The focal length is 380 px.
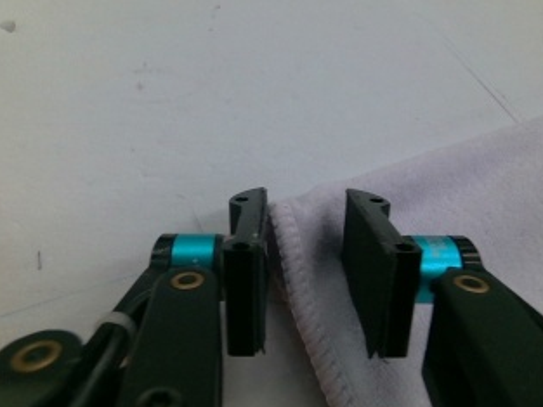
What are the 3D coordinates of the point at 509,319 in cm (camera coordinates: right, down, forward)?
(3.8, 1.9, 6.0)

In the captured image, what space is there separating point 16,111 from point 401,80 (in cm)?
15.0

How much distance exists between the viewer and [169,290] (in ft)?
0.213

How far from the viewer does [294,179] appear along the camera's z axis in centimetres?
12.7

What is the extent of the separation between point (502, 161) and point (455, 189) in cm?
3.3

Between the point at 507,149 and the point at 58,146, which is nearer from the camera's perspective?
the point at 58,146

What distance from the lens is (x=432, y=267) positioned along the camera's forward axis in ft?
0.248

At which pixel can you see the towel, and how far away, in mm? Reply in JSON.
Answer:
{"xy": [509, 196], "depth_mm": 131}

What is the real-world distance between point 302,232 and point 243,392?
4.2 cm

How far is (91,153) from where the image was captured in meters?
0.119

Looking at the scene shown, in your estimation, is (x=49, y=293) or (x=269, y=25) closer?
(x=49, y=293)

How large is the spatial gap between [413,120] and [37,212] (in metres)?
0.138

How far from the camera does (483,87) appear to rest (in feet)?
0.573

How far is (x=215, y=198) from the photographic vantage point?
118mm

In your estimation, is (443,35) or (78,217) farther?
(443,35)

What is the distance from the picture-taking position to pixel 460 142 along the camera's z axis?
148mm

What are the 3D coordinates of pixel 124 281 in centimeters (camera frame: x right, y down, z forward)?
(-3.9, 2.1, 10.0)

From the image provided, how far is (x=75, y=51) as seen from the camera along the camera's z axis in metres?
0.142
